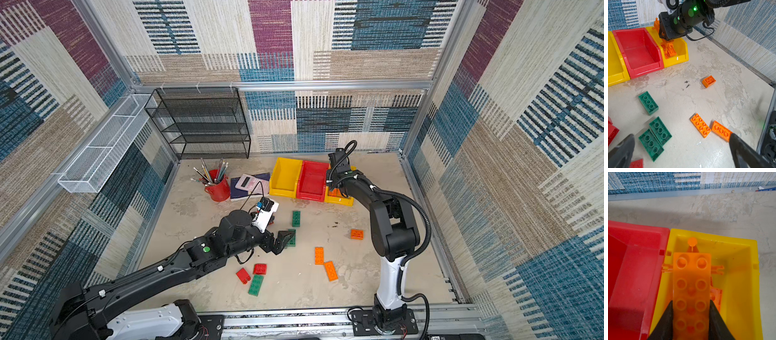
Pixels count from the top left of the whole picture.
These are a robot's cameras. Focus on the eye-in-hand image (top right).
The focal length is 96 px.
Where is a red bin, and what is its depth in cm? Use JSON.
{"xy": [639, 50], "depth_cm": 42.5}
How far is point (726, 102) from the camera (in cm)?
37.8
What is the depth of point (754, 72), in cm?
55.0
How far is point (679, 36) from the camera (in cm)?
30.2
